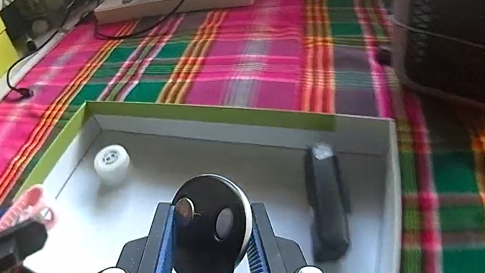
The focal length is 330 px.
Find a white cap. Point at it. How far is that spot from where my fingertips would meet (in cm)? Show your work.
Where the fingertips would meet: at (209, 221), depth ≈ 12.9 cm
White cap: at (112, 163), depth ≈ 23.3 cm
Forward = object depth - fingertip depth = 23.3 - 12.9 = 10.4 cm
Right of the fingertips ≈ -7.0 cm
Down from the fingertips ≈ -1.2 cm
Distance = sqrt(forward^2 + right^2 + down^2) = sqrt(10.4^2 + (-7.0)^2 + (-1.2)^2) = 12.6 cm
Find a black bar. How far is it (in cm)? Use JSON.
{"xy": [327, 205], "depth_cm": 16.2}
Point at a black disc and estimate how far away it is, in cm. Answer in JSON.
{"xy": [210, 226], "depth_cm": 11.0}
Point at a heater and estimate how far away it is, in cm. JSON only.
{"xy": [462, 40], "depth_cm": 17.3}
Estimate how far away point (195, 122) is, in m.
0.244
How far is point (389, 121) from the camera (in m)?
0.180
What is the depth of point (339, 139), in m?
0.204
